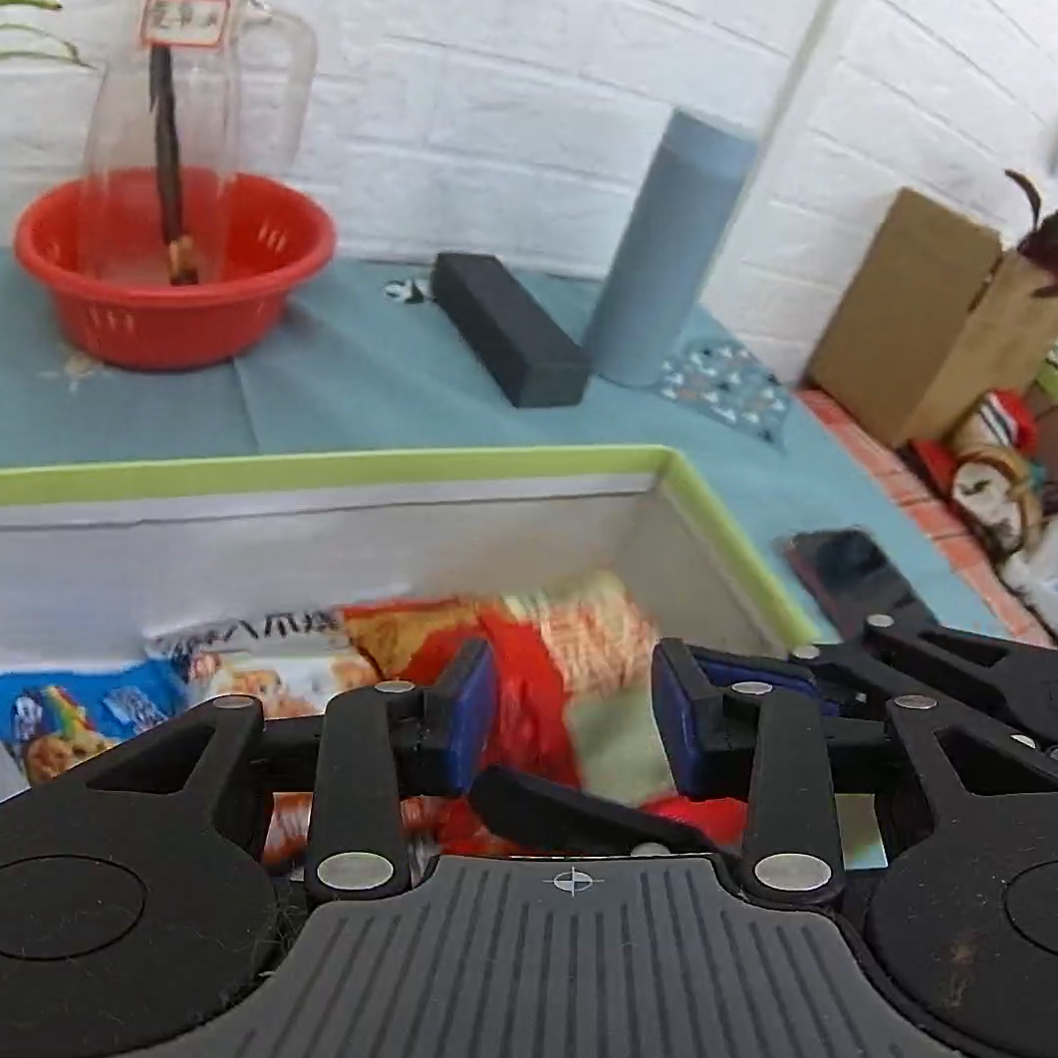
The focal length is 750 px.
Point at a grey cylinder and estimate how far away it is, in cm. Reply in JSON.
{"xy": [696, 173], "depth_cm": 41.3}
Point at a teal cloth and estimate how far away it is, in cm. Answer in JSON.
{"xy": [359, 371], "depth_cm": 40.4}
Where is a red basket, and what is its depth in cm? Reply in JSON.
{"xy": [281, 236], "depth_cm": 41.5}
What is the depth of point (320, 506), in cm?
21.9
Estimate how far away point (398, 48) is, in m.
0.424
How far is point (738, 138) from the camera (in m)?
0.404
